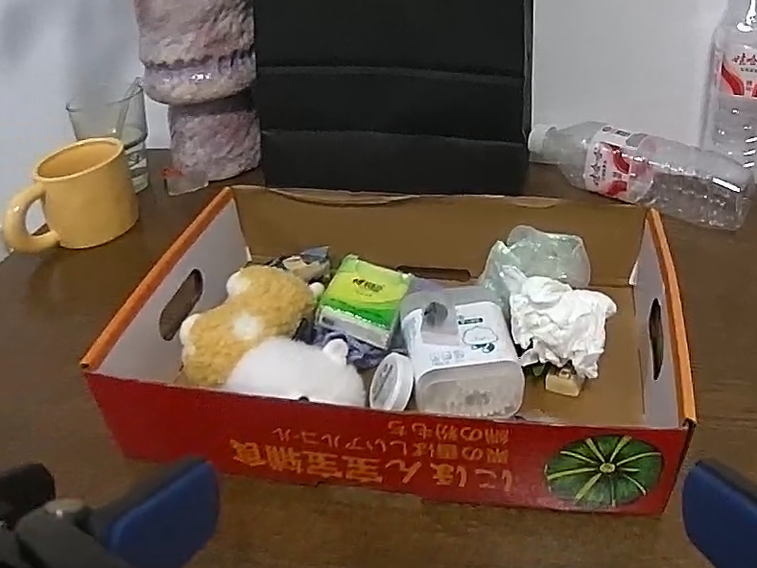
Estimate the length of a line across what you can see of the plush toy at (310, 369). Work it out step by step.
Real size ≈ 7.1 cm
Edges: (238, 363), (357, 374)
Size in the image = √((357 - 238)² + (374 - 363)²) = 120 px
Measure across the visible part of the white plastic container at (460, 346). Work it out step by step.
Real size ≈ 6.2 cm
Edges: (411, 364), (513, 344)
Size in the image = √((513 - 411)² + (364 - 344)²) = 104 px
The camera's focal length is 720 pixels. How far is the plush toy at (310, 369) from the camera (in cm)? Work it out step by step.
Depth = focal length × real size / size in the image = 720 × 7.1 / 120 = 42.6 cm
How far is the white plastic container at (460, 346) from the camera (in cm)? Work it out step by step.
Depth = focal length × real size / size in the image = 720 × 6.2 / 104 = 42.9 cm
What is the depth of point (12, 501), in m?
0.151
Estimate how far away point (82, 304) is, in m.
0.548
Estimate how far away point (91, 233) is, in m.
0.618
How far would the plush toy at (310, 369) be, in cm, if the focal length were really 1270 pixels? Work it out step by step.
Depth = focal length × real size / size in the image = 1270 × 7.1 / 120 = 75.1 cm
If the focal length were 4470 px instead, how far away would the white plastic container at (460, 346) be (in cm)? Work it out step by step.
Depth = focal length × real size / size in the image = 4470 × 6.2 / 104 = 266.5 cm
